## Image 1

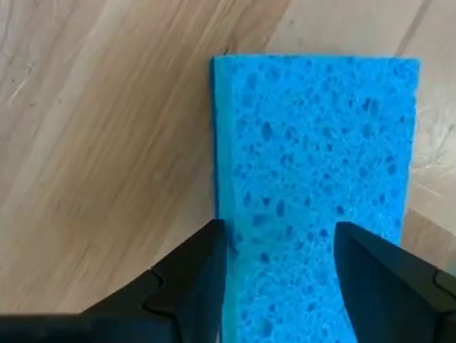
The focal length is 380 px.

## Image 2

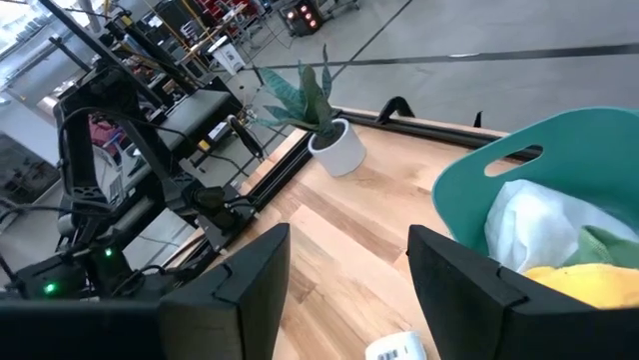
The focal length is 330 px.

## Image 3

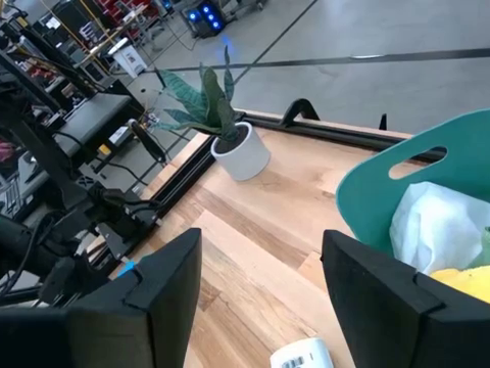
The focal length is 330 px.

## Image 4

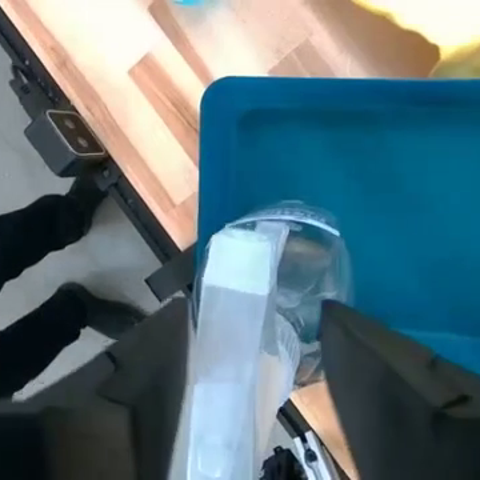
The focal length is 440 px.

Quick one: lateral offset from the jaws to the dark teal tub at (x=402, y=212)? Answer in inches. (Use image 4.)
right: 5.1 inches
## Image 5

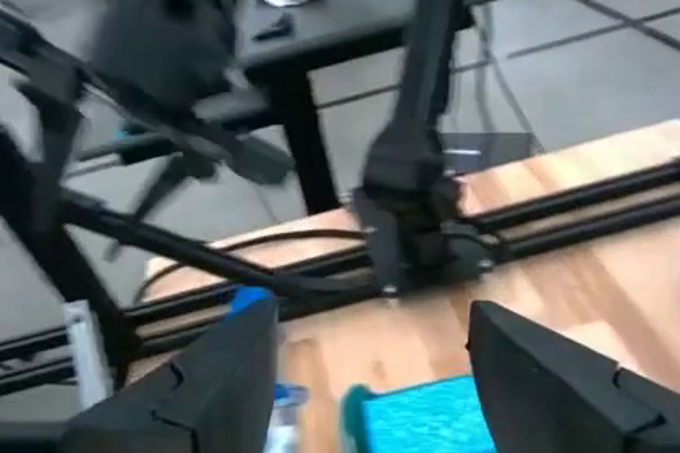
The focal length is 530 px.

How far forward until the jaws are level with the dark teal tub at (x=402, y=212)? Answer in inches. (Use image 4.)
8.5 inches
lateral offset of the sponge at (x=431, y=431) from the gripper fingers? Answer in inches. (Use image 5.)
right: 2.6 inches
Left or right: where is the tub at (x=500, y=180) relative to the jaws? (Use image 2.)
right
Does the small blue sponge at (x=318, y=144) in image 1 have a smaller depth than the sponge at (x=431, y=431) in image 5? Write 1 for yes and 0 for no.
1
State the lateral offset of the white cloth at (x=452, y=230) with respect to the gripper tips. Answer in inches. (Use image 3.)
right: 7.6 inches
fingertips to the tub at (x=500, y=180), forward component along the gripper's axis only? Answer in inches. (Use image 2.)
9.8 inches
